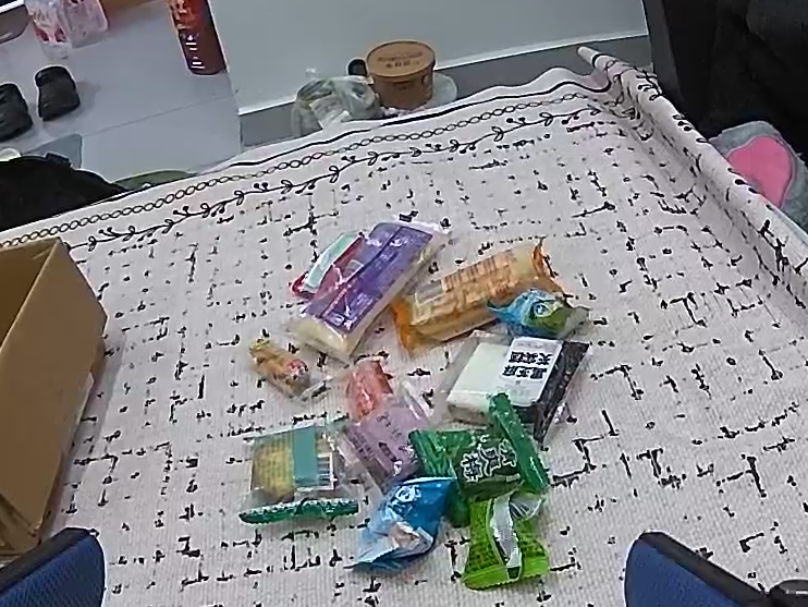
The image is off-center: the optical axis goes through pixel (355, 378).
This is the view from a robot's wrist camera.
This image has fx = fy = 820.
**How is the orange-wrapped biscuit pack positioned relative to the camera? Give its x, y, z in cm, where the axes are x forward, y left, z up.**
(49.3, -6.8, 2.9)

